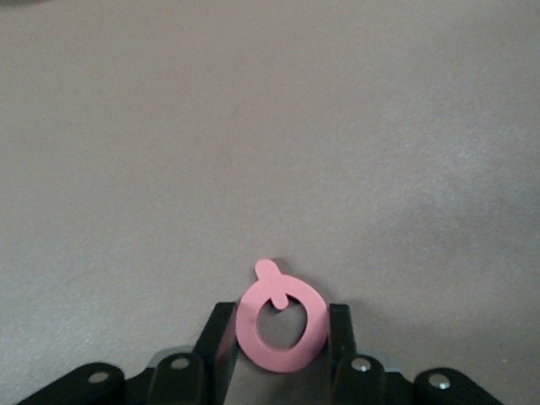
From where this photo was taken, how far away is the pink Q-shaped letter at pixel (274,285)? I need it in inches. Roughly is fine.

6

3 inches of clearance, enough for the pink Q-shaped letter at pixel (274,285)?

yes

